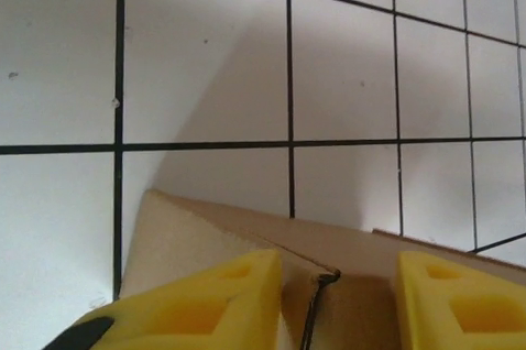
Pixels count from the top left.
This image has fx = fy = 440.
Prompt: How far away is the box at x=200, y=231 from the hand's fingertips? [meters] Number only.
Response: 0.068

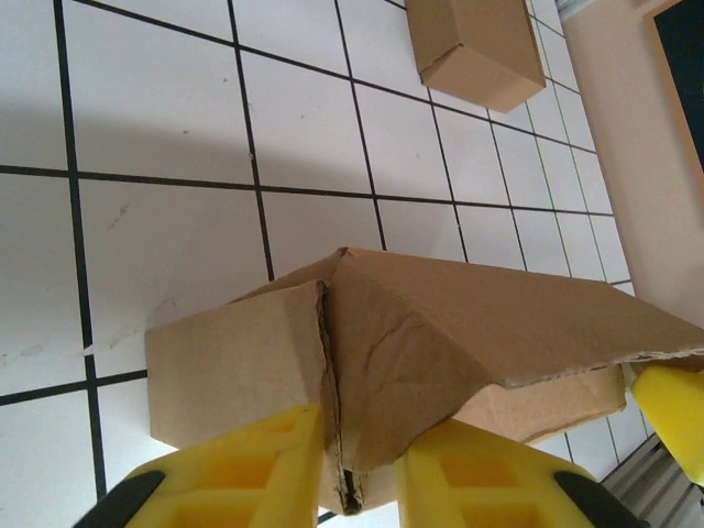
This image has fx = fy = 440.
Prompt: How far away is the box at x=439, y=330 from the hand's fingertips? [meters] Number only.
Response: 0.031

